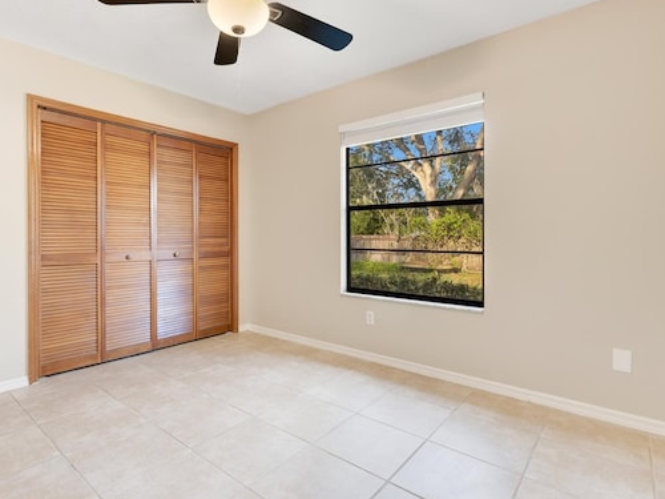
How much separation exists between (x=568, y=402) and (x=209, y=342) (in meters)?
3.00

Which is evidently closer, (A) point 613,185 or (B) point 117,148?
(A) point 613,185

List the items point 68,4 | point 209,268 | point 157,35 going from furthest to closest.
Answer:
point 209,268
point 157,35
point 68,4

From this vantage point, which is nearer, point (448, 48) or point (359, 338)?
point (448, 48)

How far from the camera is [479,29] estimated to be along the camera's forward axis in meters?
2.62

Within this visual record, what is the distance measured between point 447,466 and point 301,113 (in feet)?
10.5

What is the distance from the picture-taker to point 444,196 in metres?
3.08

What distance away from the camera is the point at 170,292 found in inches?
140

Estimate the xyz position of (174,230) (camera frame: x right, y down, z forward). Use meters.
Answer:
(-1.57, -0.18, 3.57)

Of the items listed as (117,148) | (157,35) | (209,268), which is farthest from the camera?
(209,268)

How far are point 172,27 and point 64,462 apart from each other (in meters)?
2.63

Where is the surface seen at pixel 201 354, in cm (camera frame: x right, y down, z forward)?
(-122, 97, 336)

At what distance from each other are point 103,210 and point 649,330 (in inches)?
152

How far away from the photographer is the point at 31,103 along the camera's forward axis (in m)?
2.55

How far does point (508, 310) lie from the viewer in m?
2.71

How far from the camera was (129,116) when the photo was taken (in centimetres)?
314

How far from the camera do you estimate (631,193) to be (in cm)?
232

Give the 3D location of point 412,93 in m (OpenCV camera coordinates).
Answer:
(0.63, -1.26, 3.06)

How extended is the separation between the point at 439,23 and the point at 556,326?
82.8 inches

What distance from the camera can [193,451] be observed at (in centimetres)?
186

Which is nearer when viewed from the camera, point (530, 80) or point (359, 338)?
point (530, 80)

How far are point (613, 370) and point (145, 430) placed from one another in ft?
8.99

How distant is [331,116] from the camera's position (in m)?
3.54
